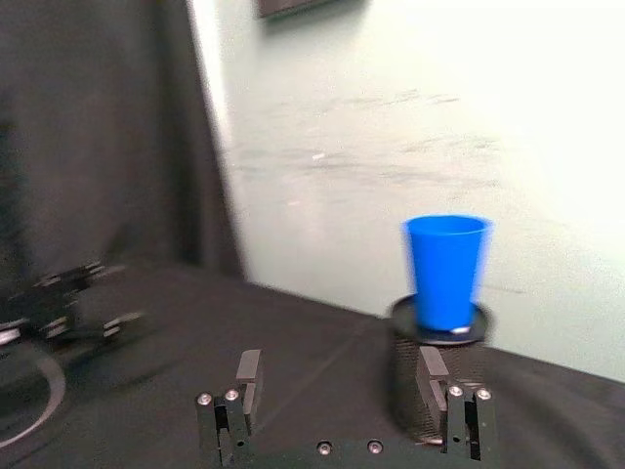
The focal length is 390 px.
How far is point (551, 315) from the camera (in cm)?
63.5
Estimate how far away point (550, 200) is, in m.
0.588
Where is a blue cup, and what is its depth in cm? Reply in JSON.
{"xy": [447, 243], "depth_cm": 27.1}
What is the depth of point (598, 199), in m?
0.550
